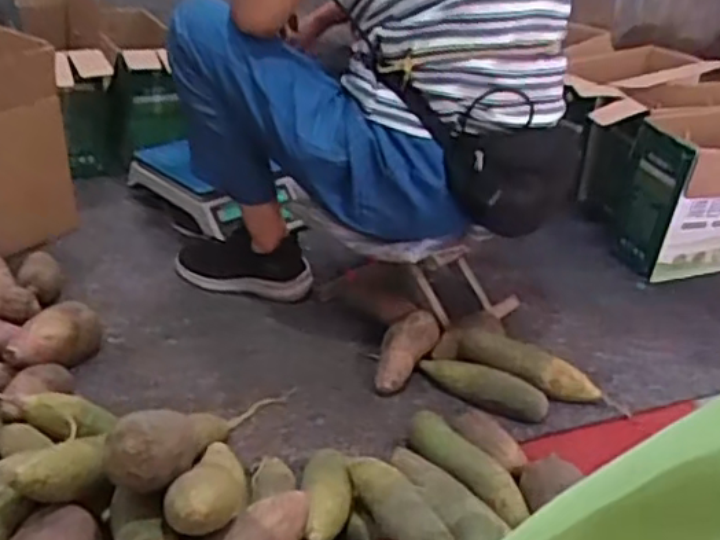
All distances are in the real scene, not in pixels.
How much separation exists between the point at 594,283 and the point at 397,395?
55.0 centimetres

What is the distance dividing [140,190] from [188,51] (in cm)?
55.2

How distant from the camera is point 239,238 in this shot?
1396mm

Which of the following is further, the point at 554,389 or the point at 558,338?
the point at 558,338

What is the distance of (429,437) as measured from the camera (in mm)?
1019

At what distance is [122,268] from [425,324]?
582mm

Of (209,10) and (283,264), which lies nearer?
(209,10)

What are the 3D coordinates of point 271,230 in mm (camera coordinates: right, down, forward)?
(-148, -66, 1333)

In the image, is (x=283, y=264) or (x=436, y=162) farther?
(x=283, y=264)

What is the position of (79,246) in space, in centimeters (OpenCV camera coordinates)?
(-51.7, -4.3, 146.4)

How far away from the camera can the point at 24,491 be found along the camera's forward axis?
2.252 ft

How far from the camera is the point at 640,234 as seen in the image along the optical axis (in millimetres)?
1586

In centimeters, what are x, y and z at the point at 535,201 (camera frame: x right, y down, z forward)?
(23.9, -9.3, 109.6)

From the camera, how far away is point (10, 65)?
1.359 metres

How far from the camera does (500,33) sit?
1.068 metres

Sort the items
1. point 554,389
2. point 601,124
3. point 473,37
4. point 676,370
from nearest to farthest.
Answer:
point 473,37, point 554,389, point 676,370, point 601,124

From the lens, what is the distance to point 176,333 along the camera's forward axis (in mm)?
1263

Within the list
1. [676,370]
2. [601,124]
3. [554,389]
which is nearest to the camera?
[554,389]

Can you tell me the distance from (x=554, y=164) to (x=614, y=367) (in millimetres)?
357

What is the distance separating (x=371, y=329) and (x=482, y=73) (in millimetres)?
443

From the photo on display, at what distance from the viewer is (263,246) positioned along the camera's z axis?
1.344 metres

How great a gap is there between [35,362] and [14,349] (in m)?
0.032

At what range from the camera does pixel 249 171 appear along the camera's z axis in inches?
50.73
